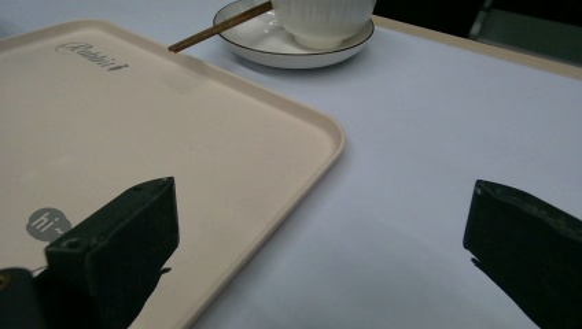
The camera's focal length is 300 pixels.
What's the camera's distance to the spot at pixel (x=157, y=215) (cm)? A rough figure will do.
Roughly 8 centimetres from the viewpoint.
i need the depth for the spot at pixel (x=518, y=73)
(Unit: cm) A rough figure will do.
Looks like 32 centimetres.
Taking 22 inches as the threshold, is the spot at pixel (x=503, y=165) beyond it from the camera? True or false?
False
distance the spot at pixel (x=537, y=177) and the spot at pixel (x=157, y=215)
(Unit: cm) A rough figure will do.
Estimated: 26 centimetres.
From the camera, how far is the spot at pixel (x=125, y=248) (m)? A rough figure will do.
Roughly 0.06 metres from the viewpoint.
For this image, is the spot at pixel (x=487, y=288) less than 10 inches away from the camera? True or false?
True
